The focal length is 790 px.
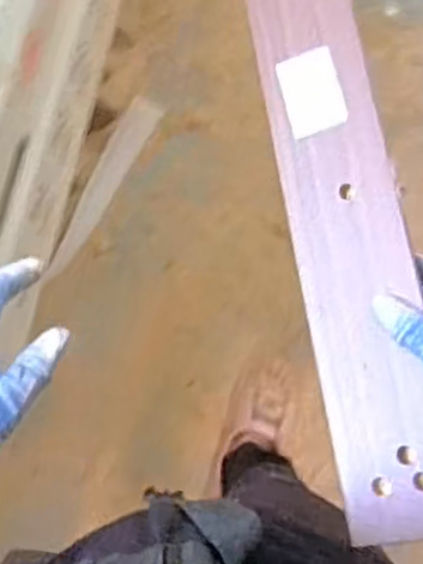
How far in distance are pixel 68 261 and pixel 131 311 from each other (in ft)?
0.475

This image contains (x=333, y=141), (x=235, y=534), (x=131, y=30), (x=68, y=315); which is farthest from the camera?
(x=131, y=30)

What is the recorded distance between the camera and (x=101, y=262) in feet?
4.611

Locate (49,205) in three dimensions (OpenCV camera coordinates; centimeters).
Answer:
(-22.6, -10.7, 109.5)

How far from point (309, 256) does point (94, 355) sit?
0.877m

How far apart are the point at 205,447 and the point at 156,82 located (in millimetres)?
686

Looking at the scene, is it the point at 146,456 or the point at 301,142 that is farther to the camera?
the point at 146,456

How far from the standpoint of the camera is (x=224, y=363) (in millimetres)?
1452

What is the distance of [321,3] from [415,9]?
108.4 cm

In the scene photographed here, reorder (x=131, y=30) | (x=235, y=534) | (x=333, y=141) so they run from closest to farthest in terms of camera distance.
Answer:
(x=235, y=534)
(x=333, y=141)
(x=131, y=30)

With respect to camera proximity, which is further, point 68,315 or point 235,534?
point 68,315

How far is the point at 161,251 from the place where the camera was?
1.446 metres

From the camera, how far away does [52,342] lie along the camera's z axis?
1.663ft

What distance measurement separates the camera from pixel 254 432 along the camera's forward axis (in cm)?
133.6

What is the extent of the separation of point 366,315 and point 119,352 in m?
0.901

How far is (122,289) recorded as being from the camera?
1421mm

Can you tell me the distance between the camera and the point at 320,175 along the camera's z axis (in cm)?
57.5

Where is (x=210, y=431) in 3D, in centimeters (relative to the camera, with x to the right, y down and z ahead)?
(-0.3, 25.6, 142.1)

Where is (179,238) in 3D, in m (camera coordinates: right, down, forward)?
(-0.060, -0.082, 1.456)

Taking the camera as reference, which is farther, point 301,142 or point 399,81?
point 399,81

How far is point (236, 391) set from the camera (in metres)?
1.443

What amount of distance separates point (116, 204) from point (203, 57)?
0.369 m

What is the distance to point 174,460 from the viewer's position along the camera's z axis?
1.401 metres
